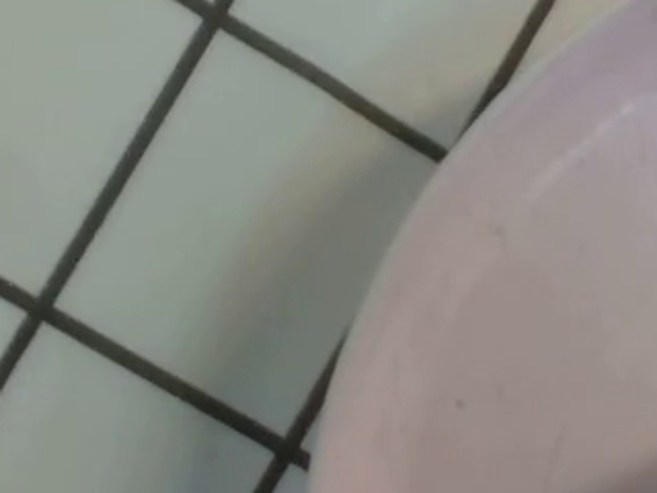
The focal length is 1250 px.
[request] Say the depth of the plate seen at (x=569, y=294). (in inches) A rough figure will do.
[reply] 7
[request] Is the spot at (x=89, y=214) nearer than 10 inches to the camera or not?
[reply] yes
[request] Tell me the distance from the camera to the spot at (x=191, y=420). (in inches) A rough figure will do.
[reply] 7
[request] What's the straight distance from the spot at (x=89, y=214) over to the plate seen at (x=569, y=294), in inches? A rough figure will do.
[reply] 3
[request] Please verify whether the lens is less than 3 inches from the spot at (x=87, y=360).
[reply] no
